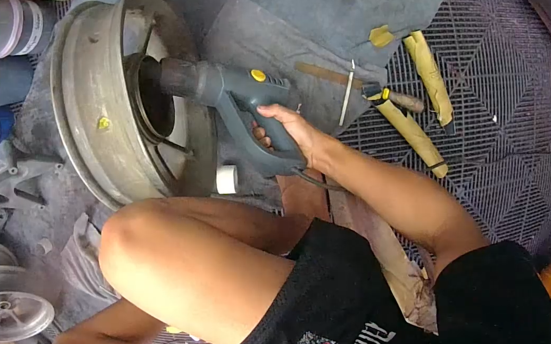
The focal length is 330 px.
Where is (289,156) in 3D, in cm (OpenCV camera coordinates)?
(2.1, -2.3, 48.7)

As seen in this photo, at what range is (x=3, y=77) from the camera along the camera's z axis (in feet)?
1.82

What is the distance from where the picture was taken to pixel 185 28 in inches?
24.88

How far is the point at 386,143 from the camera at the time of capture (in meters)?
0.71

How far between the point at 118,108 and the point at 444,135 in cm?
68.8

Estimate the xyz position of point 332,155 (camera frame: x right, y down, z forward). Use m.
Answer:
(0.086, -0.024, 0.479)

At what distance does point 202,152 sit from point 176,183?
0.11 meters

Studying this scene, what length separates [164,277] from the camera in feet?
0.96

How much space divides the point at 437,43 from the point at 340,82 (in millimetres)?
260

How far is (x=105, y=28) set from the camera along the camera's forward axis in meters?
0.33

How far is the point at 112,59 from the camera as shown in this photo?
30.8cm

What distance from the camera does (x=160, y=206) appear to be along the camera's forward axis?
0.35 m

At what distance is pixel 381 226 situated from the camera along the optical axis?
0.44 meters

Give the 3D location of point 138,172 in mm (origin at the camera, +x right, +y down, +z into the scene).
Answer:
(-174, 2, 389)

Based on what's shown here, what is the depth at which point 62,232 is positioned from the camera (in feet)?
2.61
